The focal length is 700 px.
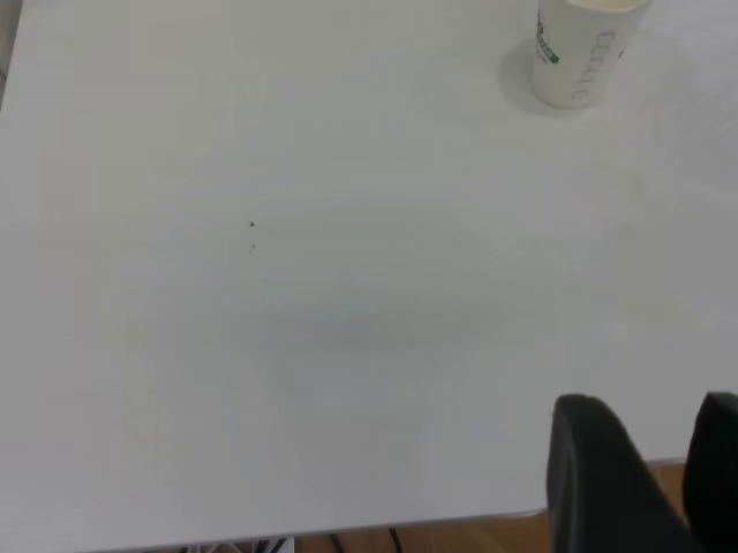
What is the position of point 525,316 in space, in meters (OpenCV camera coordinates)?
(0.108, 0.023, 0.516)

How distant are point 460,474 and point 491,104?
0.31 metres

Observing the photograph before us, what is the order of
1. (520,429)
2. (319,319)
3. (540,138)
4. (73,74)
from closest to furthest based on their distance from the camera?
(520,429) < (319,319) < (540,138) < (73,74)

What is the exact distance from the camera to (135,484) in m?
0.47

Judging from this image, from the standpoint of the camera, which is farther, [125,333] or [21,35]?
[21,35]

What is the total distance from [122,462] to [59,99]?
0.33 meters

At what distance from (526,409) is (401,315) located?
4.36 inches

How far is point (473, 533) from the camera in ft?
4.60

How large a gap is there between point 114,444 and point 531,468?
281 millimetres

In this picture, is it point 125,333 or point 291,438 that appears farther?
point 125,333

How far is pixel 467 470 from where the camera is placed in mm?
470

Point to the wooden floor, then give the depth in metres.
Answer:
(461, 536), 1.400 metres

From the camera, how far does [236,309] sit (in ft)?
1.73

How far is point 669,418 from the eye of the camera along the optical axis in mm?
480

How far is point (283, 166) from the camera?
0.58 metres

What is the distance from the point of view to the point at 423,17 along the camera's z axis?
646mm

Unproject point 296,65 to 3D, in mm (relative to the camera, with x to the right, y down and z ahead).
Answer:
(-71, -195, 627)

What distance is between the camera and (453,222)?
0.55 m
